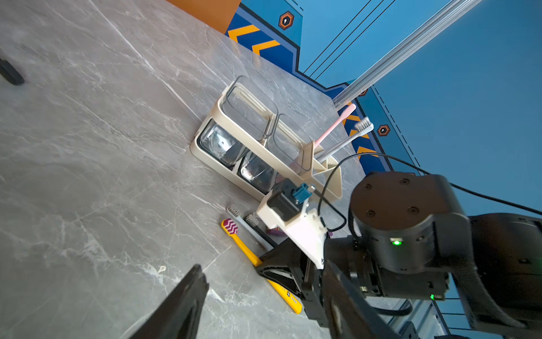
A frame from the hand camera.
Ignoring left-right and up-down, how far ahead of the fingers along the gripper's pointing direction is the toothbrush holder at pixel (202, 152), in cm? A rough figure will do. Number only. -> 20
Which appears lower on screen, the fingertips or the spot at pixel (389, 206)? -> the fingertips
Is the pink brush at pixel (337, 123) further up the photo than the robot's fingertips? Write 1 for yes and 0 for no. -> 1
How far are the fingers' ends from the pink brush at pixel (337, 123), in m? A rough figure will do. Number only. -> 0.26
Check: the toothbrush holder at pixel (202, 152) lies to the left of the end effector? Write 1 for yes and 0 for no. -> 1
